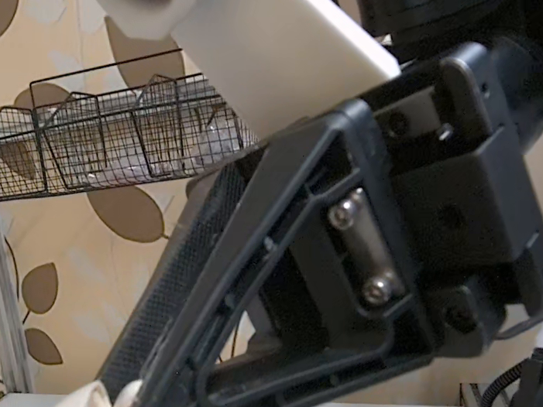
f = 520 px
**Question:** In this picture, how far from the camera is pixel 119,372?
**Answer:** 114 mm

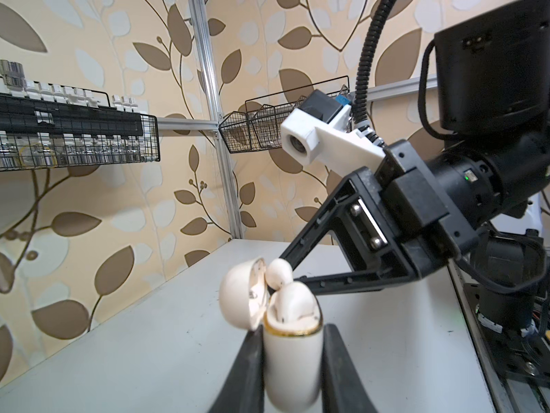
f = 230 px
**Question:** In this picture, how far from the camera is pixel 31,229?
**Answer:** 480 mm

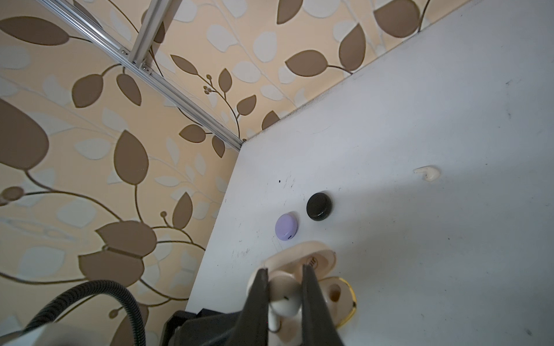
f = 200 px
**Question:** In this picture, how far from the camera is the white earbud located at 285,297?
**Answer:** 91 mm

